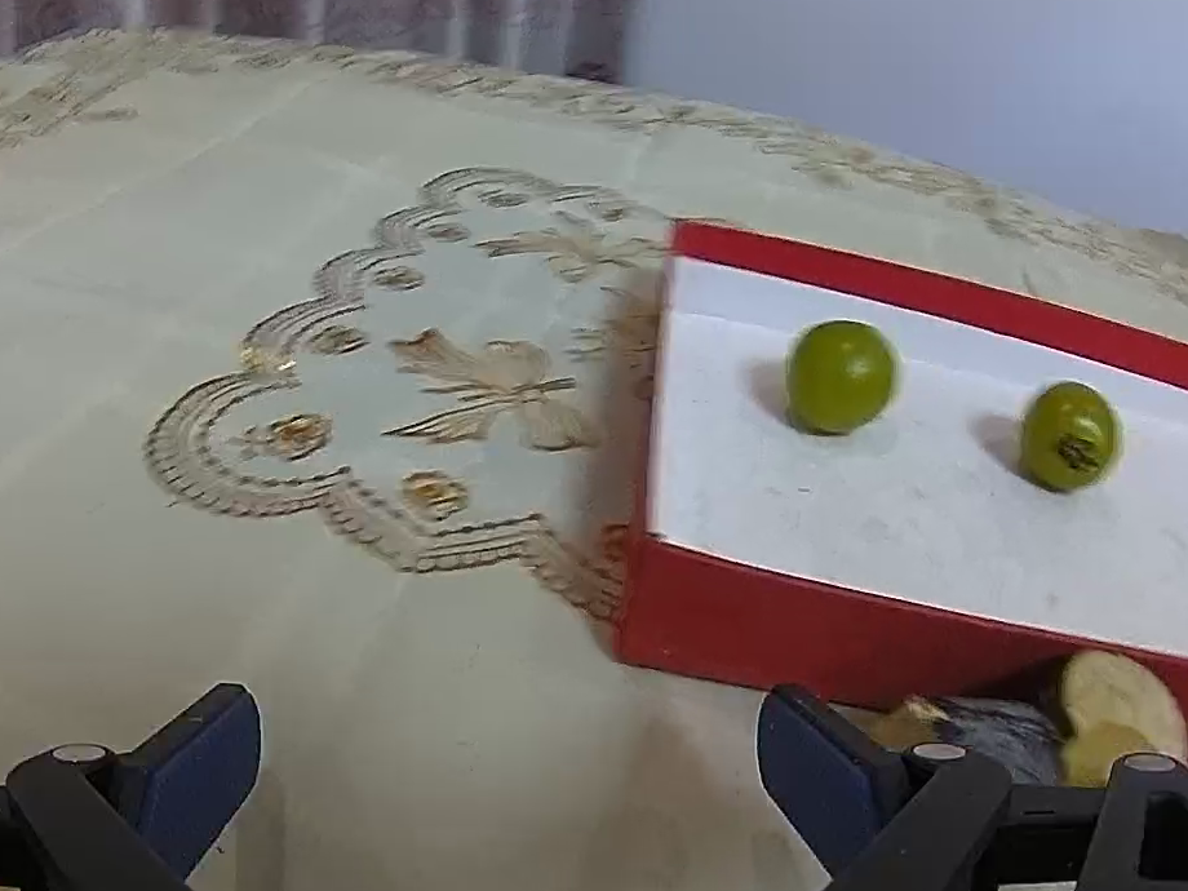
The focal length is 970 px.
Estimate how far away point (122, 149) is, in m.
0.440
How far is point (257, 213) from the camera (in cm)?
38.5
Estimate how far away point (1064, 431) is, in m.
0.263
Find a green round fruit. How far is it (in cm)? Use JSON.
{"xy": [845, 369], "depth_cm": 27.2}
